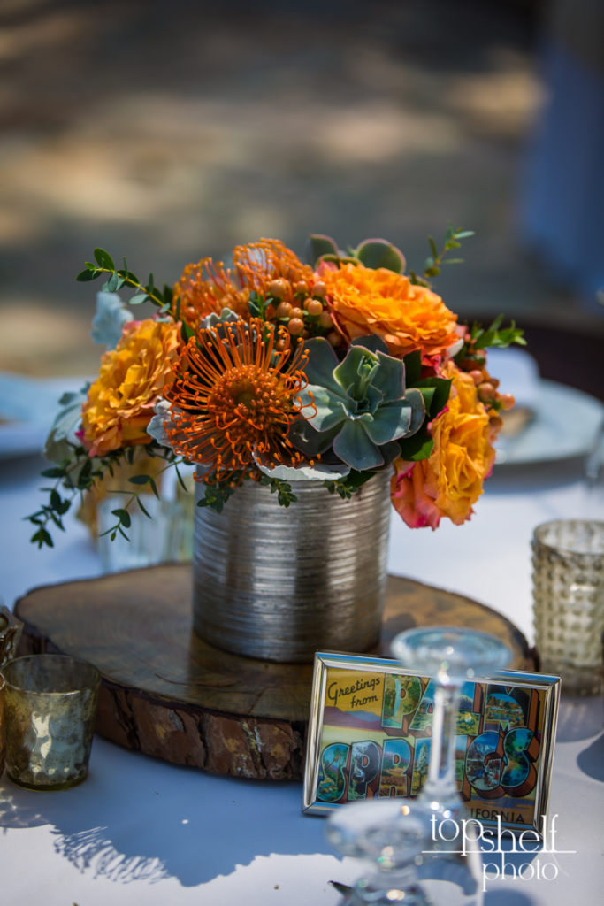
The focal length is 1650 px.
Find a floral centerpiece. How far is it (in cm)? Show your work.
Location: (286, 428)
Opposite edges: (47, 472), (511, 400)
Apparent span = √((511 - 47)² + (472 - 400)²) = 470 px
True span ≈ 29.6 cm
Depth = focal length · true span / apparent span = 1650 · 29.6 / 470 = 103.9 cm
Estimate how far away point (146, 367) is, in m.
1.022
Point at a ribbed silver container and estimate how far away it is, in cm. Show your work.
Location: (293, 572)
Opposite edges: (193, 601), (386, 542)
Apparent span = √((386 - 193)² + (601 - 542)²) = 202 px
True span ≈ 13.3 cm
Depth = focal length · true span / apparent span = 1650 · 13.3 / 202 = 108.6 cm
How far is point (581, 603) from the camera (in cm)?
116.1
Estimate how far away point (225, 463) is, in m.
0.996
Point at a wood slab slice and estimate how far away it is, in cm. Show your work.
Location: (200, 676)
Opposite edges: (19, 650), (530, 669)
Apparent span = √((530 - 19)² + (669 - 650)²) = 511 px
True span ≈ 34.0 cm
Depth = focal length · true span / apparent span = 1650 · 34.0 / 511 = 109.8 cm
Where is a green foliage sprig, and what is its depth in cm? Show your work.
Location: (87, 480)
Opposite edges: (26, 517), (179, 456)
Apparent span = √((179 - 26)² + (517 - 456)²) = 165 px
True span ≈ 11.0 cm
Depth = focal length · true span / apparent span = 1650 · 11.0 / 165 = 110.0 cm
